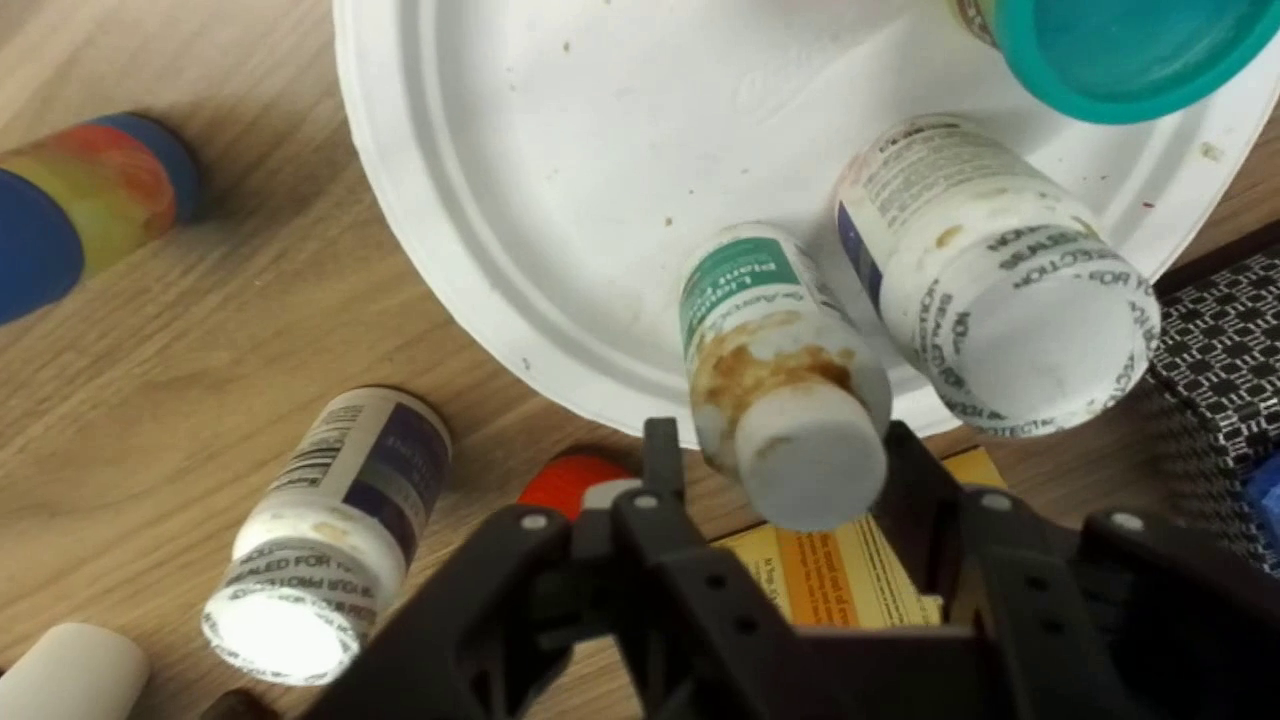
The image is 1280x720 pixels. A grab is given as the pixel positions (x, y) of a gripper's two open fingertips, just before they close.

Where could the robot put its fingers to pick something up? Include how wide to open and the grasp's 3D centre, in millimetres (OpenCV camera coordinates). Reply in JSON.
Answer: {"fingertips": [[212, 494], [440, 590]], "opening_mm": 68, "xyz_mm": [-89, 51, 209]}

